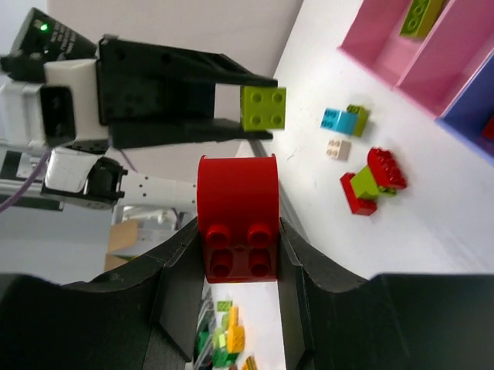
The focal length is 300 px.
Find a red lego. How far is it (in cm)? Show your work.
Pixel: (237, 188)
Endpoints: (237, 158), (239, 281)
Apparent span = sqrt((239 - 237)^2 + (281 - 158)^2) = 123 px
Real span ≈ 5.1 cm
Distance = focal length * real span / apparent span = 300 * 5.1 / 123 = 12.4 cm
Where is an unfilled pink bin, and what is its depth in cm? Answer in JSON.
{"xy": [429, 69], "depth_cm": 33.0}
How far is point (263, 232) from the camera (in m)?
0.114
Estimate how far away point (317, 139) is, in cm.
59.5
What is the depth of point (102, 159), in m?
0.561
